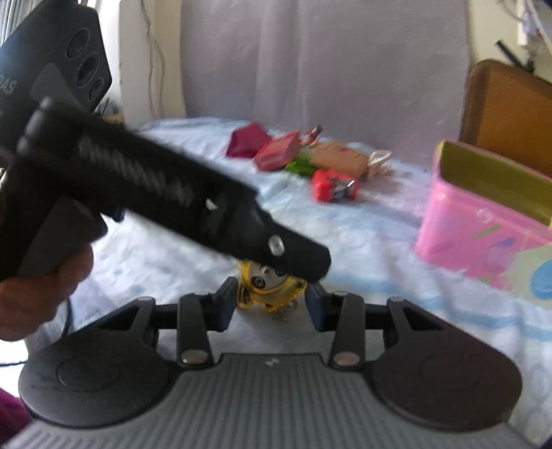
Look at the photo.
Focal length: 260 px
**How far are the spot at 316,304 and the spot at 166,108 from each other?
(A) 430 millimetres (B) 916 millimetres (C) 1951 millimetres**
(B)

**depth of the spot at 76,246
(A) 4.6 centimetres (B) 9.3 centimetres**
(B)

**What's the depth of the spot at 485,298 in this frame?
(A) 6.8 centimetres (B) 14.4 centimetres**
(B)

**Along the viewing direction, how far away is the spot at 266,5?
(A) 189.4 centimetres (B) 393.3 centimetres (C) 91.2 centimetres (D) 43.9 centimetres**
(D)

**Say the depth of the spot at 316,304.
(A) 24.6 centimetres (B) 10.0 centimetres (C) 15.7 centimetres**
(B)

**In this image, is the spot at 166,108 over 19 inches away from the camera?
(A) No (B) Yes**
(B)

